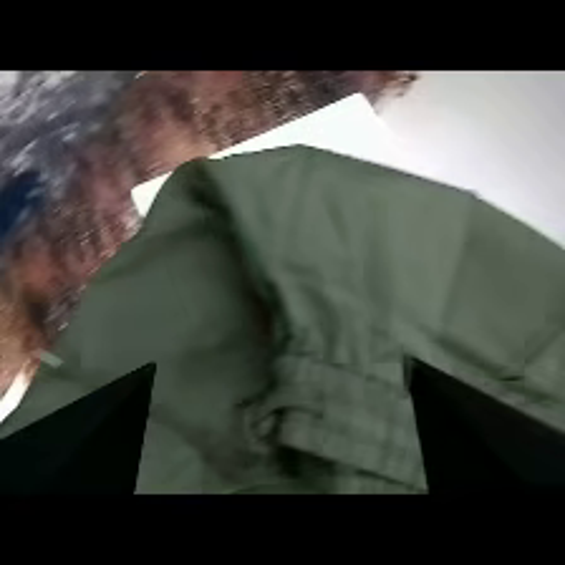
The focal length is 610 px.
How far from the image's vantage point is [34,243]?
0.405m

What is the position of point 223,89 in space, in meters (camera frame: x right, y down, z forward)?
(-0.029, -0.146, 0.436)

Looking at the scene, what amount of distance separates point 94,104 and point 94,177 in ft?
0.187

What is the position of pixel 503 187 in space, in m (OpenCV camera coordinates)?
(0.171, -0.075, 0.433)

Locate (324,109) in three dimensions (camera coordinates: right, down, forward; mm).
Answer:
(43, -130, 432)

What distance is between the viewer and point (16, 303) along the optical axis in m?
0.396

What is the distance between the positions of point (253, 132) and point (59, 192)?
141 mm

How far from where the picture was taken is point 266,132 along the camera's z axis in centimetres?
42.9

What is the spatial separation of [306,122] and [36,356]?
0.798ft

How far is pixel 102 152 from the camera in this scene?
1.385 ft

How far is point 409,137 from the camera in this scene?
43.5 centimetres

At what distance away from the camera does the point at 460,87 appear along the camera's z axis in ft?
1.459

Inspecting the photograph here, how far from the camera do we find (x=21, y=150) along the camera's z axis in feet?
1.379

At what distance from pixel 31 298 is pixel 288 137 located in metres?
0.206

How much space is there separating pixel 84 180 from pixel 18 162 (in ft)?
0.156

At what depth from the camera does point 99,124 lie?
0.427 metres

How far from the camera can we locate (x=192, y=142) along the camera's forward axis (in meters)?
0.425
